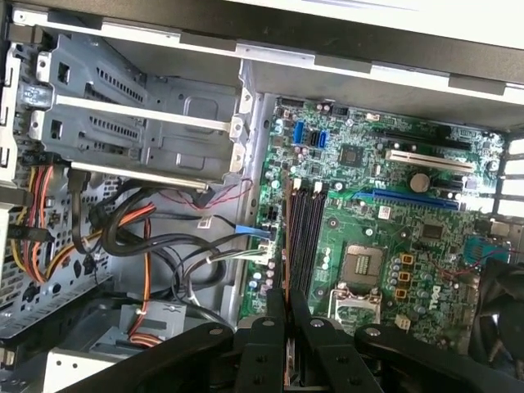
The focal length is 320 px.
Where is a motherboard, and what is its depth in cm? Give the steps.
Position in the image: (375, 201)
Endpoints: (257, 205), (500, 244)
Apparent span = sqrt((500 - 257)^2 + (244 - 205)^2) = 246 px
Actual span ≈ 24.0 cm
Depth = focal length * actual span / apparent span = 320 * 24.0 / 246 = 31.2 cm
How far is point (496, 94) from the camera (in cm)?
18.1
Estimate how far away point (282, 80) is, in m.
0.287
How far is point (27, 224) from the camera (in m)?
0.202
